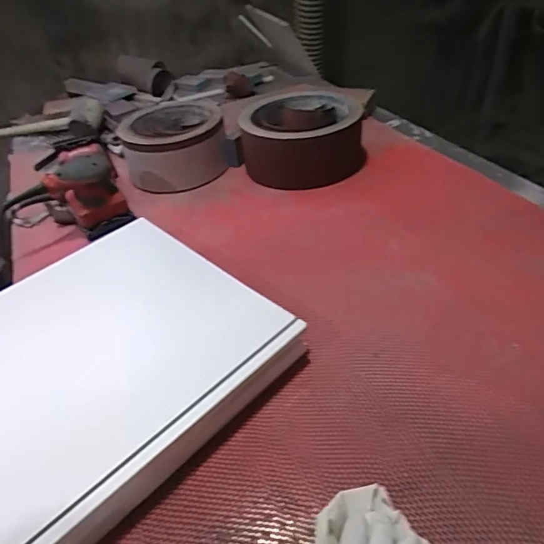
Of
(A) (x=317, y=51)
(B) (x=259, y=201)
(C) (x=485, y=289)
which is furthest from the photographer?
(A) (x=317, y=51)

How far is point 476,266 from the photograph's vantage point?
2.175 feet

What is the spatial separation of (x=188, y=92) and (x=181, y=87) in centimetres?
3.8

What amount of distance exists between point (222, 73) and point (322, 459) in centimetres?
135.3

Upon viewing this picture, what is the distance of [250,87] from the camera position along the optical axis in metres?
1.45

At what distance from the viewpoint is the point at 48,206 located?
880 mm

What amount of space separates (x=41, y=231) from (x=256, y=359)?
61.2 cm

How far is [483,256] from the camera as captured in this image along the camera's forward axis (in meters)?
0.68

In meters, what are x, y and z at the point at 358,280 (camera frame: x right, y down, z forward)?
(0.134, 0.013, 0.674)

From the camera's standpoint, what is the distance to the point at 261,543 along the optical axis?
1.410 feet

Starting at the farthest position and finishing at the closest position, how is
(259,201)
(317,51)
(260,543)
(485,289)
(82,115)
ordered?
(317,51)
(82,115)
(259,201)
(485,289)
(260,543)

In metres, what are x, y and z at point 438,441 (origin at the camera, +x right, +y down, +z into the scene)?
(0.184, 0.187, 0.481)

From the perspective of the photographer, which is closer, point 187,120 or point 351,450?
point 351,450

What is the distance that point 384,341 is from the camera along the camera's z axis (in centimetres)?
58.7

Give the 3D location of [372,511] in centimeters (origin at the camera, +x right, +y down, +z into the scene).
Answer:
(9.5, 22.7, 41.0)

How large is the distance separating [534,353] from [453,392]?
0.13m

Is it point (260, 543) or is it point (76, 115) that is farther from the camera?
point (76, 115)

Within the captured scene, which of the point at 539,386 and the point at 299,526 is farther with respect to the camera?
the point at 539,386

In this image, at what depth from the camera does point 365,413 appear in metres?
0.52

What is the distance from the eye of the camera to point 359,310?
63.0cm

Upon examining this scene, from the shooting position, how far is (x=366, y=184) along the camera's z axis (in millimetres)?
897

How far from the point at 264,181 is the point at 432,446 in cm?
65.1

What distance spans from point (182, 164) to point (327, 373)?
1.863 feet
